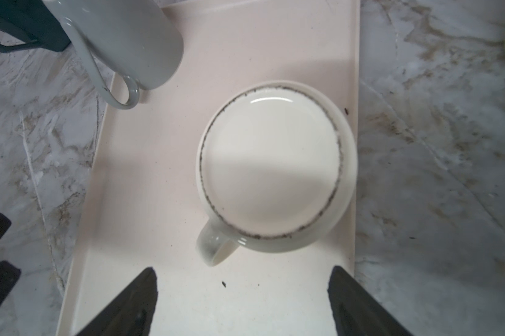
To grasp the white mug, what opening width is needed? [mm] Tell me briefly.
A gripper closing on the white mug needs an opening of about 78 millimeters.
